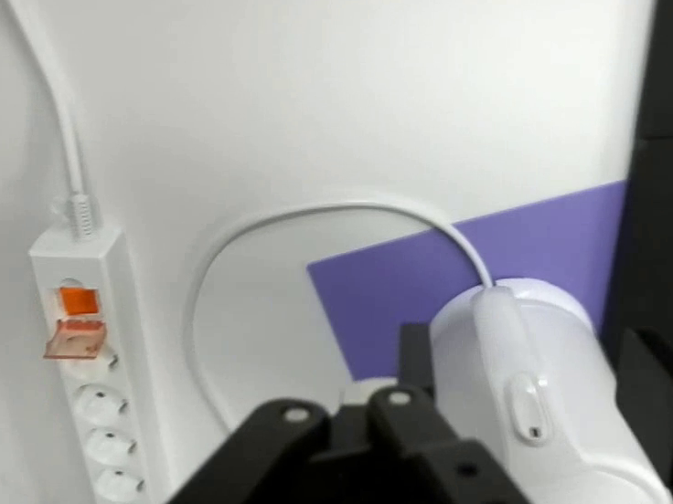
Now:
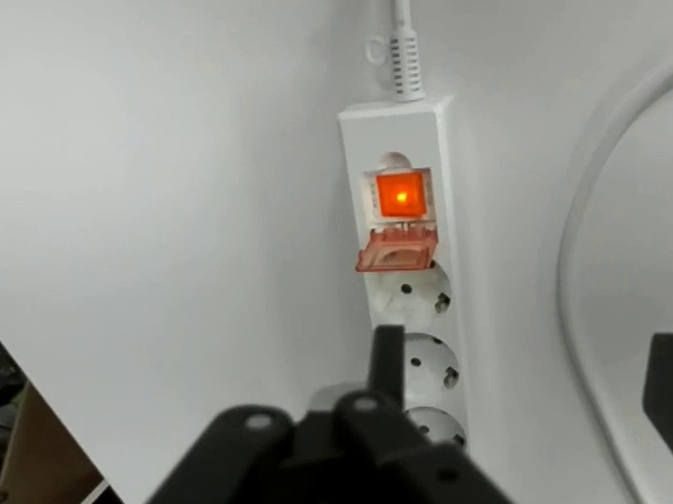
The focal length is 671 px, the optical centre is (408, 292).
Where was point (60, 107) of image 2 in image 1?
out of view
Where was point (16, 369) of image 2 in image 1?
out of view
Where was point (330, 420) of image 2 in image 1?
on the gripper
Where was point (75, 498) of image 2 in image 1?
out of view
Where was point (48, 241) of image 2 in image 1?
out of view
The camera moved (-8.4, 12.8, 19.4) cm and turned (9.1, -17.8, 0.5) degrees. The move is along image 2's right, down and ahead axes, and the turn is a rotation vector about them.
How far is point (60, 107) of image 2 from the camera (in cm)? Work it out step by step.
In image 1: out of view, so can't triangulate
Estimated depth ≈ 36.6 cm
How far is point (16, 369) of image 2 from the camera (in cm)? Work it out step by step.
In image 1: out of view, so can't triangulate
Estimated depth ≈ 92.8 cm
